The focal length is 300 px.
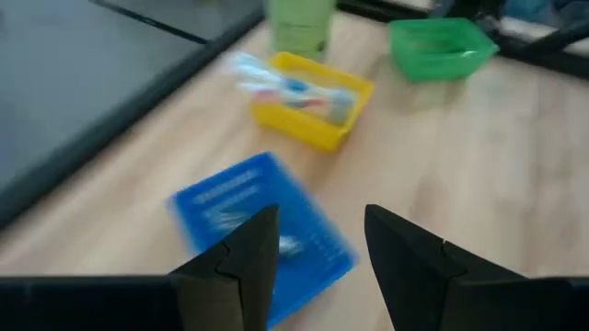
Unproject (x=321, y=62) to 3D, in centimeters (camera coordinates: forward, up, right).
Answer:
(53.8, 19.1, 4.5)

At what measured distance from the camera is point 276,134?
16.69 inches

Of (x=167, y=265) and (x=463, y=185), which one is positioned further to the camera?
(x=463, y=185)

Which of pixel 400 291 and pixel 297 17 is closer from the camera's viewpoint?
pixel 400 291

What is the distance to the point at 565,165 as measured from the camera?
1.406 feet

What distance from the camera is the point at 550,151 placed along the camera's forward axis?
44.4cm

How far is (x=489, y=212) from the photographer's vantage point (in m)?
0.37

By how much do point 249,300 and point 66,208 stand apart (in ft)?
1.19

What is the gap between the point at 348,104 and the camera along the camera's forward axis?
0.40 meters

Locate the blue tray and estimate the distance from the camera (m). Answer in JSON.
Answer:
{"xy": [308, 227], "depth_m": 0.289}

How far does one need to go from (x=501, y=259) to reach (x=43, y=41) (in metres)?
2.63

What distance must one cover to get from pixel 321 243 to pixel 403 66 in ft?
1.19

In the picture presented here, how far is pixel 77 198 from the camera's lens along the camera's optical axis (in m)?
0.34

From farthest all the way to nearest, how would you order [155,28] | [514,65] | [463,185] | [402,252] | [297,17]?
[155,28] > [514,65] > [297,17] > [463,185] > [402,252]

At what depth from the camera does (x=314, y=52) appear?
19.76 inches

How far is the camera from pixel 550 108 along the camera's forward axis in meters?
0.51

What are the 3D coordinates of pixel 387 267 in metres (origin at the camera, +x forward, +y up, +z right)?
(0.085, -0.028, 0.026)

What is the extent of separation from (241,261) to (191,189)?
0.816 feet
